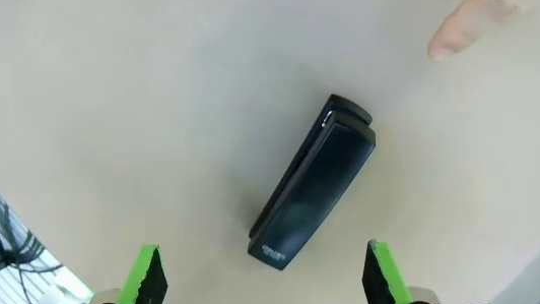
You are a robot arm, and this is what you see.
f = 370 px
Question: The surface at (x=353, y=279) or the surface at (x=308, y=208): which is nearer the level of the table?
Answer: the surface at (x=353, y=279)

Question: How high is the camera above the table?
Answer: ~25.0 cm

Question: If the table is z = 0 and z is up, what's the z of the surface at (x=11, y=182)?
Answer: ~0.0 cm

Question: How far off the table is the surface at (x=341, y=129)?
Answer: ~5.5 cm

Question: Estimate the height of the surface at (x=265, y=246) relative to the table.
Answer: ~3.9 cm

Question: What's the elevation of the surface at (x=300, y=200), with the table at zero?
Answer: ~4.7 cm

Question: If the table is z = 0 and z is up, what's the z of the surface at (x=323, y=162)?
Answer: ~5.2 cm

